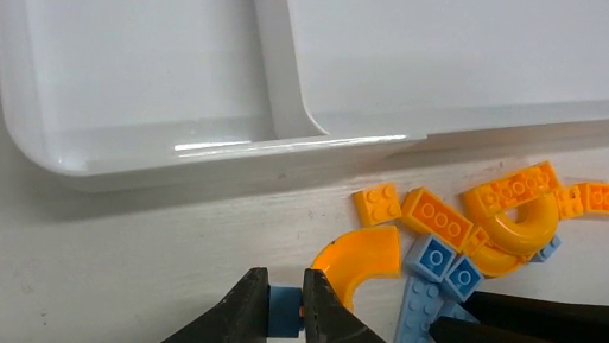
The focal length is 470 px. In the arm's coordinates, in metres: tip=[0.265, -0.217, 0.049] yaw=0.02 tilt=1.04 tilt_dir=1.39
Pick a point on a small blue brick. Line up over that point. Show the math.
Small blue brick: pixel (285, 307)
Where the gripper would land: (293, 279)
Error right in the image ≈ -0.004 m
Error up in the image ≈ -0.009 m
Image right, in the arm's axes = (cos(yaw), sin(yaw)) = (cos(0.02), sin(0.02)) = (1.000, 0.020)
Image up, in the arm's axes = (-sin(yaw), cos(yaw)) = (-0.020, 1.000)
Move = error right × image right + error up × image up = -0.004 × (1.000, 0.020) + (-0.009) × (-0.020, 1.000) = (-0.004, -0.009) m
New position = tip + move = (0.265, -0.217) + (-0.004, -0.009) = (0.261, -0.226) m
Distance to move = √((-0.004)² + (-0.009)²) = 0.010 m
Lined up before the move (within 0.02 m)? 0.010 < 0.02, so yes
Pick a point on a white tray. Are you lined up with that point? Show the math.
White tray: pixel (202, 157)
Where the gripper would land: (293, 279)
Error right in the image ≈ -0.029 m
Error up in the image ≈ 0.038 m
Image right, in the arm's axes = (cos(yaw), sin(yaw)) = (cos(0.02), sin(0.02)) = (1.000, 0.020)
Image up, in the arm's axes = (-sin(yaw), cos(yaw)) = (-0.020, 1.000)
Move = error right × image right + error up × image up = -0.029 × (1.000, 0.020) + 0.038 × (-0.020, 1.000) = (-0.030, 0.037) m
New position = tip + move = (0.265, -0.217) + (-0.030, 0.037) = (0.235, -0.180) m
Distance to move = √((-0.030)² + 0.037²) = 0.048 m
Lined up (within 0.02 m)? 0.048 ≥ 0.02, so no
